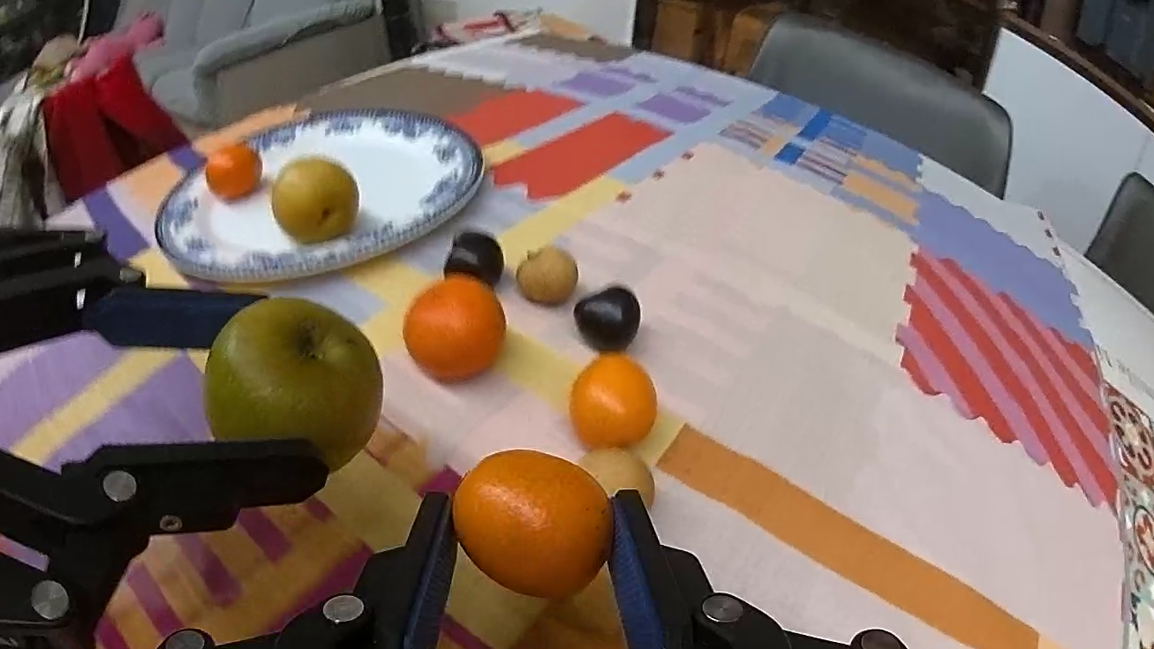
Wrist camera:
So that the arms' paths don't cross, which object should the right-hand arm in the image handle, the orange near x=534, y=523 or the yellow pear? The orange.
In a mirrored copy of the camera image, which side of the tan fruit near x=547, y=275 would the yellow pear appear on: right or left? Right.
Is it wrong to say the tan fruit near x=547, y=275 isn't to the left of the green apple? No.
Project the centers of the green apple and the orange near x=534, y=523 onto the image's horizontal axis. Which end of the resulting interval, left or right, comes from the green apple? Left.
